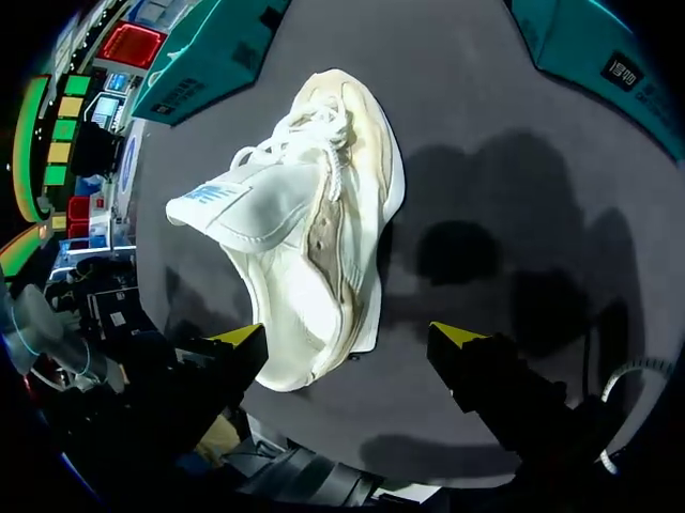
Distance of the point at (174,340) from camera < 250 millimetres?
No.
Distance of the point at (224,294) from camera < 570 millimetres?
Yes.
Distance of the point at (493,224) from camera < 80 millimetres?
No.
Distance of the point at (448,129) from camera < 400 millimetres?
Yes.
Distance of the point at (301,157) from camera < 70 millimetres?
No.
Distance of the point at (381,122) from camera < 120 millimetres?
No.
